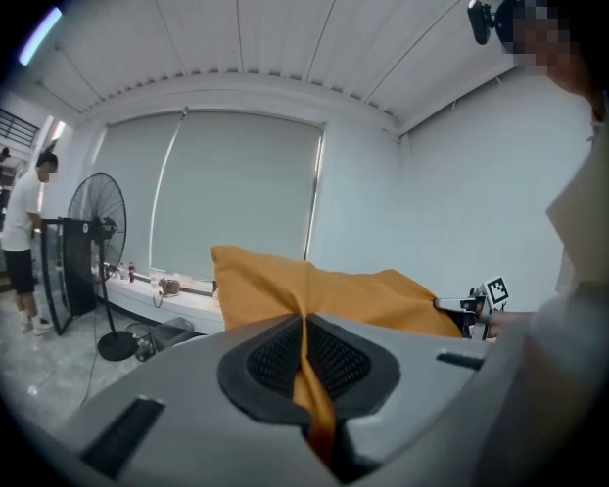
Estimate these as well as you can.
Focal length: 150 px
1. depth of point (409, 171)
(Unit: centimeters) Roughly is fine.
147cm
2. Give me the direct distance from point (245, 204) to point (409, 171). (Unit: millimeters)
1938mm
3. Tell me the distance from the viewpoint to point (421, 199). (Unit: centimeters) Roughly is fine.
136cm
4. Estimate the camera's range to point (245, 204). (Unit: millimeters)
1401mm
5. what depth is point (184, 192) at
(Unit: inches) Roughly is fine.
49in
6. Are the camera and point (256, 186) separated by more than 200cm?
No
